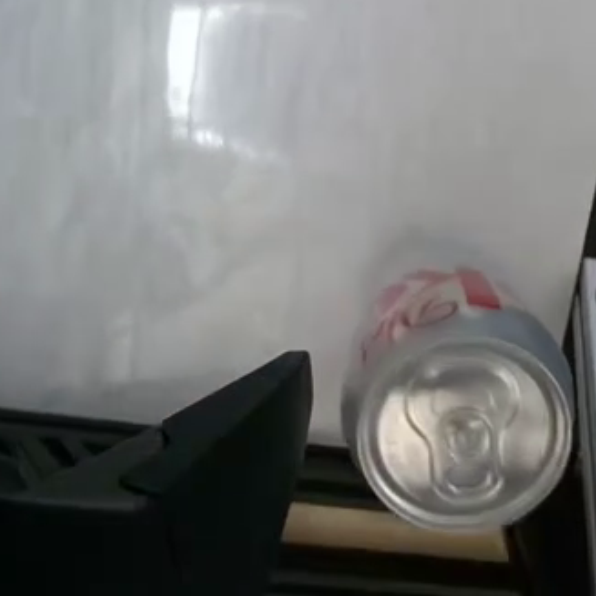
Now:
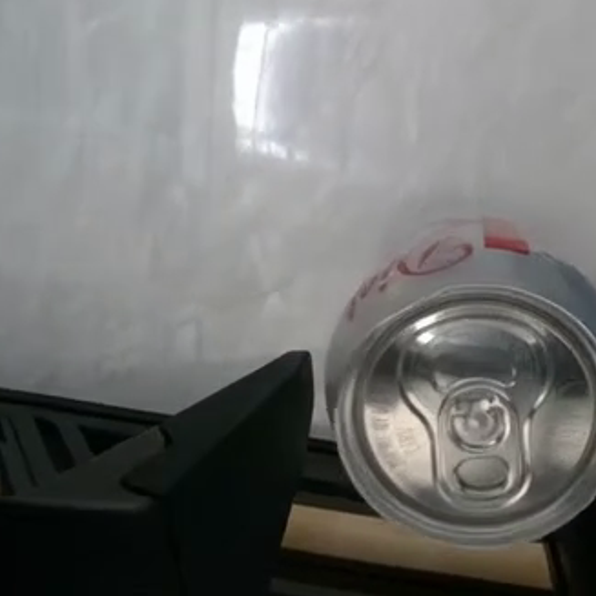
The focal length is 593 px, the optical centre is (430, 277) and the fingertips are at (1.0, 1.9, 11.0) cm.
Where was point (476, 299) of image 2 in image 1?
[463, 346]
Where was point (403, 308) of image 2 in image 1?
[409, 355]
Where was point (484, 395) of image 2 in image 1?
[469, 417]
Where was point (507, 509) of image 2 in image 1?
[484, 502]
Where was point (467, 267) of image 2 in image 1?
[455, 321]
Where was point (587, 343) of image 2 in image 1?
[545, 377]
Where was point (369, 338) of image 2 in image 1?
[382, 376]
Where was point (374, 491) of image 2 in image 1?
[382, 491]
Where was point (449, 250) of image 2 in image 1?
[440, 306]
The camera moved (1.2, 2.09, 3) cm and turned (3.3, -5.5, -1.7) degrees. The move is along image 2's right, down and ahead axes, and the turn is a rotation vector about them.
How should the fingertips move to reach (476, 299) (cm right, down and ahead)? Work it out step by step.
Same point in image 1: (463, 346)
Lens distortion: small
Without the rotation = (463, 346) rotated by (-3.3, 5.5, 1.7) degrees = (518, 384)
Shift in y = 384 - 299 = 85 px
Pixels from centre = 384 - 277 = 107 px
Depth = (focal length * move down - pixels from centre * move ahead) / shift = (593 * 2.09 - 107 * 3) / 85 = (1239.37 - 321) / 85 = 918.37 / 85 = 10.8 cm
Right of the camera = (x - centre x) * depth / focal length = (476 - 430) * 10.8 / 593 = 0.8 cm
Down from the camera = (y - centre y) * depth / focal length = (299 - 277) * 10.8 / 593 = 0.4 cm
From the fingertips = (right, down, depth) - fingertips = (0.8, 0.4, 10.8) - (1.0, 1.9, 11.0) = (-0.2, -1.5, -0.2) cm
Between the fingers? maybe
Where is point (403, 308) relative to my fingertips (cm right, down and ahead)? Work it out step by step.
Same point in image 1: (409, 355)
Lens distortion: small
Without the rotation = (409, 355) rotated by (-3.3, 5.5, 1.7) degrees = (463, 390)
Shift in y = 390 - 308 = 82 px
Pixels from centre = 390 - 277 = 113 px
Depth = (focal length * move down - pixels from centre * move ahead) / shift = (593 * 2.09 - 113 * 3) / 82 = (1239.37 - 339) / 82 = 900.37 / 82 = 11.0 cm
Right of the camera = (x - centre x) * depth / focal length = (403 - 430) * 11.0 / 593 = -0.5 cm
Down from the camera = (y - centre y) * depth / focal length = (308 - 277) * 11.0 / 593 = 0.6 cm
From the fingertips = (right, down, depth) - fingertips = (-0.5, 0.6, 11.0) - (1.0, 1.9, 11.0) = (-1.5, -1.3, 0.0) cm
Between the fingers? maybe
